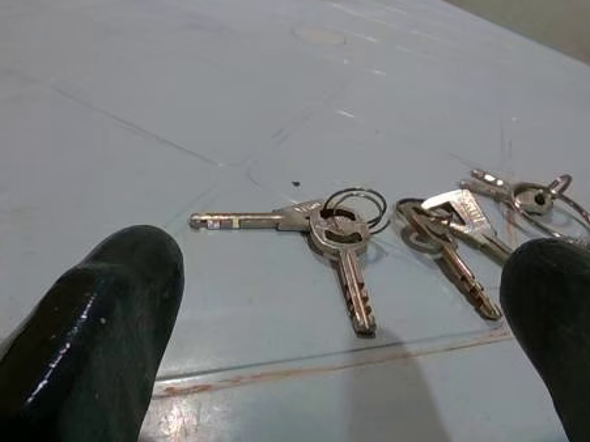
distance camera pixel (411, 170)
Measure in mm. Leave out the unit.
249
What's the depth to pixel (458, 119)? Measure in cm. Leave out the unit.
32.9
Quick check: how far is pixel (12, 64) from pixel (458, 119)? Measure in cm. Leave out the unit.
25.1
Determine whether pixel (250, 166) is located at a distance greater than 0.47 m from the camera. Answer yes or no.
No.
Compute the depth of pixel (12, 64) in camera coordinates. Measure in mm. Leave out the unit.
271
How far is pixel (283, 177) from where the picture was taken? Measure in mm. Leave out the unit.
220
